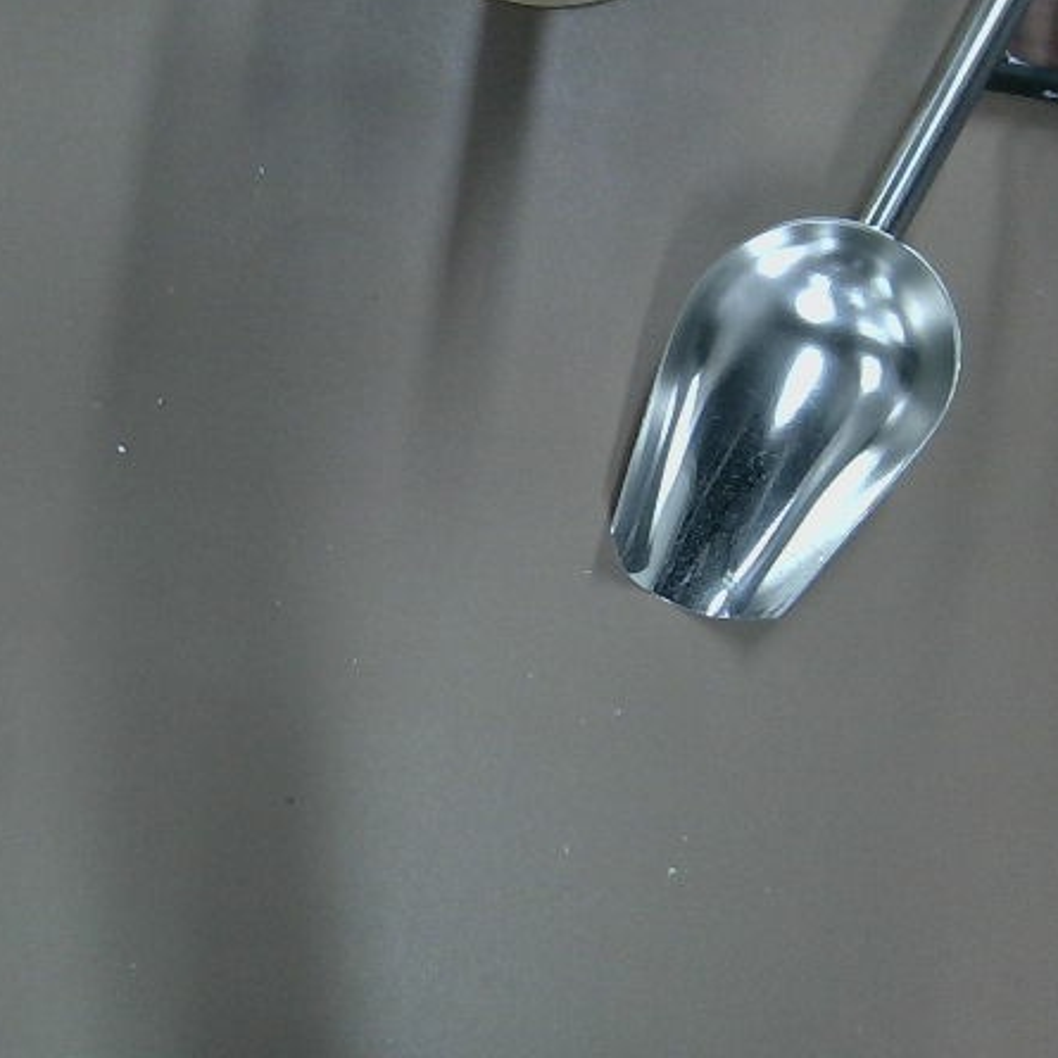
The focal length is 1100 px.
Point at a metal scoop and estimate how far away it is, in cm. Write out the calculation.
Pixel: (811, 362)
Edge pixels: (767, 233), (955, 378)
Size in pixels = sqrt((955 - 767)^2 + (378 - 233)^2) = 237 px
Real size: about 8.4 cm
Distance from the camera = focal length * real size / size in pixels = 1100 * 8.4 / 237 = 39.0 cm
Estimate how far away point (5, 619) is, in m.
0.42
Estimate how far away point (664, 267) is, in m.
0.42
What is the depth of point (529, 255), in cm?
42.2
